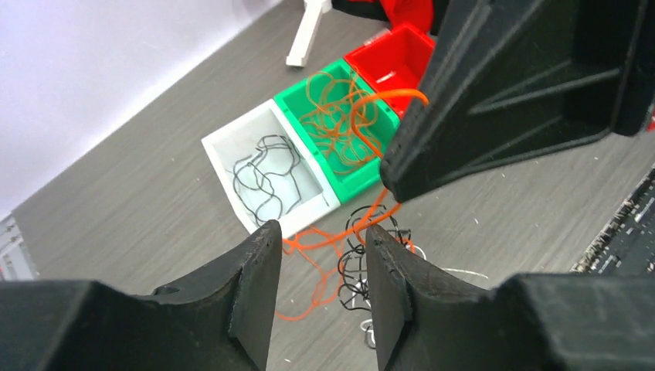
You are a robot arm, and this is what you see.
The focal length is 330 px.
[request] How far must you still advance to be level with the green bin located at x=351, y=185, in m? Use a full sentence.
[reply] Measured along the approach axis, the fingertips are short of the green bin located at x=351, y=185 by 0.207 m.
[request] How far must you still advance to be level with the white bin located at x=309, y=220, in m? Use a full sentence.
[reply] Measured along the approach axis, the fingertips are short of the white bin located at x=309, y=220 by 0.169 m.
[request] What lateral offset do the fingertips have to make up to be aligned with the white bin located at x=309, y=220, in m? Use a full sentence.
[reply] The off-center distance of the white bin located at x=309, y=220 from the gripper centerline is 0.021 m left.
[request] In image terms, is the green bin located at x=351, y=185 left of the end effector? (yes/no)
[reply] No
